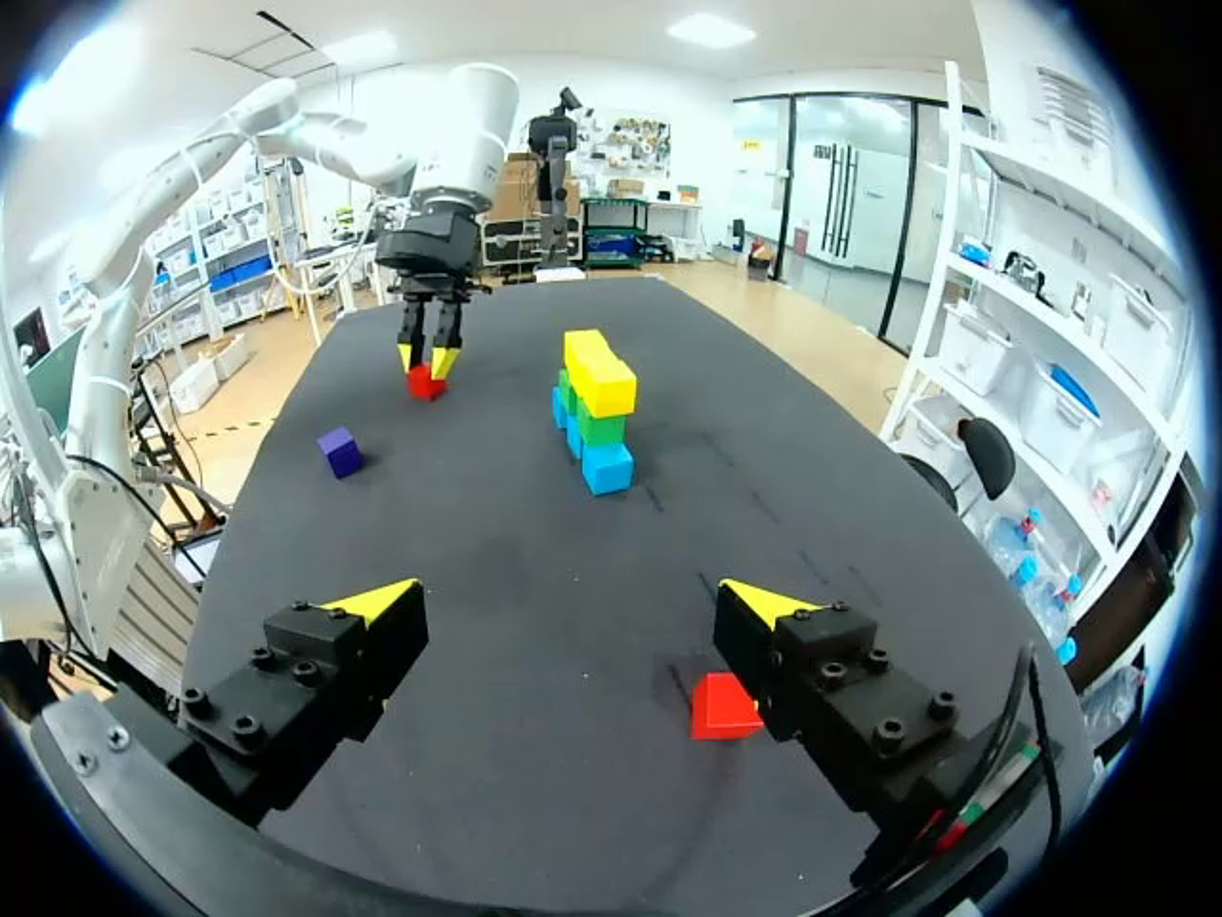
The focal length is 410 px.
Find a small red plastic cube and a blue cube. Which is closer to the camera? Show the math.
Small red plastic cube: at (722, 707), depth ~ 15.3 cm
Blue cube: at (604, 463), depth ~ 29.6 cm
Depths: 15.3 < 29.6
Closer to the camera: small red plastic cube
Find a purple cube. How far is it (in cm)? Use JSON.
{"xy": [340, 449], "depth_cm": 30.4}
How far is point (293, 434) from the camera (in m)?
0.364
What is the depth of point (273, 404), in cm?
182.0
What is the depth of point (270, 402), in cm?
184.1
